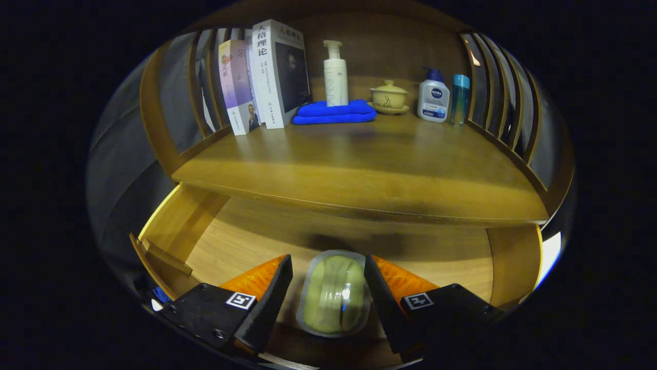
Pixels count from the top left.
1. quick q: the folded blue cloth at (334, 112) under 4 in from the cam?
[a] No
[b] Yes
a
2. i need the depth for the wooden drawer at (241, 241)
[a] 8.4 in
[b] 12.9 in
a
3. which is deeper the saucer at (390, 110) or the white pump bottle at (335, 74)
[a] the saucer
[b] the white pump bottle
a
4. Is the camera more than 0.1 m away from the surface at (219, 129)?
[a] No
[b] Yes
b
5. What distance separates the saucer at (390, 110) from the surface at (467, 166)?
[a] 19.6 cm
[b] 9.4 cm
a
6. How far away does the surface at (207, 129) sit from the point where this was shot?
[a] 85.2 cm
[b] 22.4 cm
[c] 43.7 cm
b
